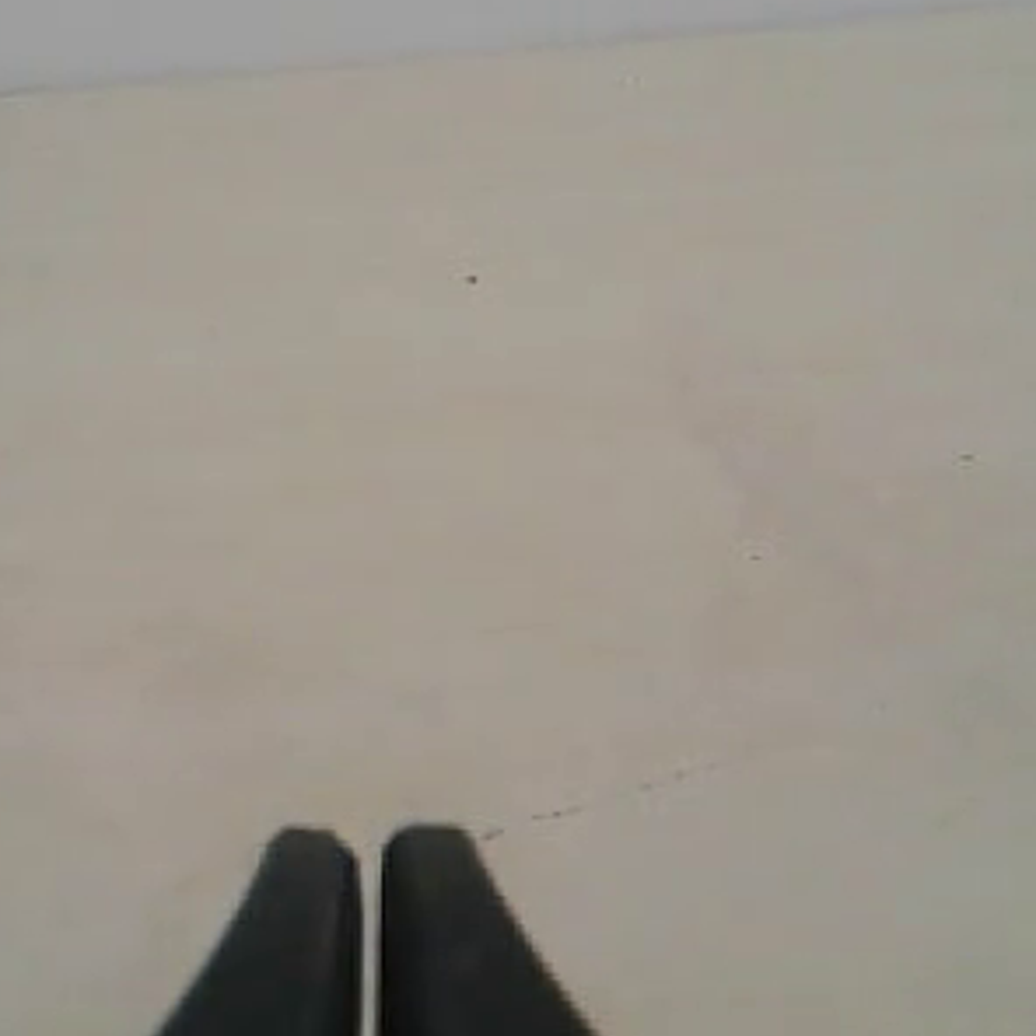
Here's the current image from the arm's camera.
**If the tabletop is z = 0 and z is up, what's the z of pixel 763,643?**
Pixel 763,643 is 0mm above the tabletop.

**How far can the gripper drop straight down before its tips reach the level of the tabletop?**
The fingertips are 166mm off the tabletop.

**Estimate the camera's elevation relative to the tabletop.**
The lens's height over the tabletop is 263mm.

